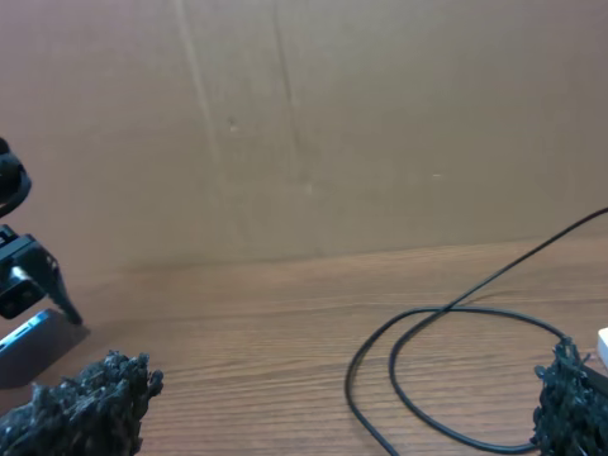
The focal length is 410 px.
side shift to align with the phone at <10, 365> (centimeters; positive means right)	-26
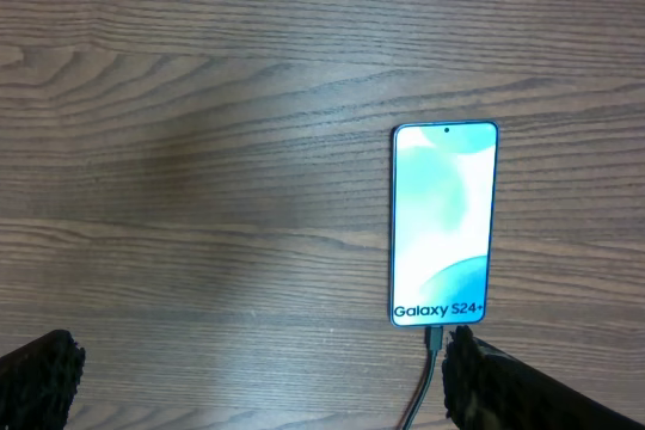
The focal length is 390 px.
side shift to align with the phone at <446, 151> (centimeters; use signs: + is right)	13
